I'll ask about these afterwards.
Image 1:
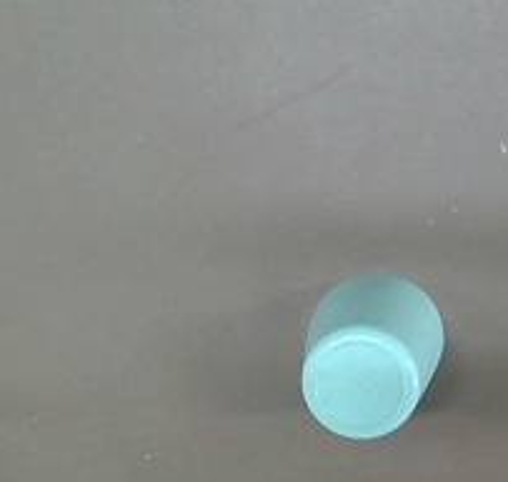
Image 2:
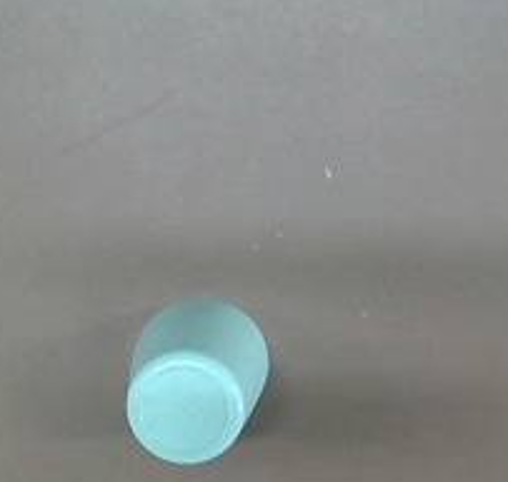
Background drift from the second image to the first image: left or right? right
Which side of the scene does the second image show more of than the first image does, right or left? right
